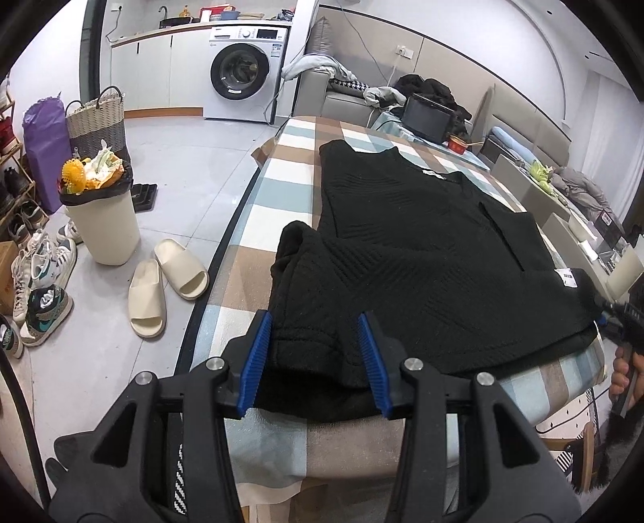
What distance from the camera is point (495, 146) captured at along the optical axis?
2181mm

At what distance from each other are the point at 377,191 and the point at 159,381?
35.9cm

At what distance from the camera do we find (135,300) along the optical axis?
644mm

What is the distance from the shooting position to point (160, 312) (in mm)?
664

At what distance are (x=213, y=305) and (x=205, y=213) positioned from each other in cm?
103.4

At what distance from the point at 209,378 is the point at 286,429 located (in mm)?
108

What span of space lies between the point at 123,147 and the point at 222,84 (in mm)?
1167

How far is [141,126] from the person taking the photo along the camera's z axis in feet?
6.040

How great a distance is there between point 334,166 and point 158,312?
2.243 ft

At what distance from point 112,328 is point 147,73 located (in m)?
2.711

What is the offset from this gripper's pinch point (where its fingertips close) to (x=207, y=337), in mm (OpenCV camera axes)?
(-84, 33, 42)

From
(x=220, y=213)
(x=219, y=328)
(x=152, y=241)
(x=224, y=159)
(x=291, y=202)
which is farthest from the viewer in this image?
(x=224, y=159)

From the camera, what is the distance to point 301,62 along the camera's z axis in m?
1.457

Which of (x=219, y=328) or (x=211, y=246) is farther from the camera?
(x=211, y=246)

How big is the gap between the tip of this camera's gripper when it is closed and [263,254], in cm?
13.3

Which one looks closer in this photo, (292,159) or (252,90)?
(292,159)

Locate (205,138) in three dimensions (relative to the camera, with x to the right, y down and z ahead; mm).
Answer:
(-892, -938, 1739)

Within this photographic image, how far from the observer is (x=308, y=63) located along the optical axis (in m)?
1.457

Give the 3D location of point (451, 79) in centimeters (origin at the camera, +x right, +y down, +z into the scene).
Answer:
(165.1, -206.9, 206.7)

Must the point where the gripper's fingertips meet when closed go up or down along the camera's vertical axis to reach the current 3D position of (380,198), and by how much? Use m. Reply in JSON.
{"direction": "up", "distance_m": 0.112}

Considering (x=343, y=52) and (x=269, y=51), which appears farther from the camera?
(x=343, y=52)

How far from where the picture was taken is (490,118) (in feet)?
7.160

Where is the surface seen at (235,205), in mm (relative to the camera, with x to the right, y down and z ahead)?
(-399, -236, 1189)

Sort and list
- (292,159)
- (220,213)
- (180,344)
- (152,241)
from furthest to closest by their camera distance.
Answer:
(220,213) > (152,241) > (180,344) > (292,159)

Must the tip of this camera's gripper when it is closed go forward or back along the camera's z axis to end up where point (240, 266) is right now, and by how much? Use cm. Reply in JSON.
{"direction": "forward", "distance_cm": 10.0}

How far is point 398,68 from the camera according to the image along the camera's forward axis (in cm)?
204.6

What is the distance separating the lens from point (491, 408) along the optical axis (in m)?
0.047
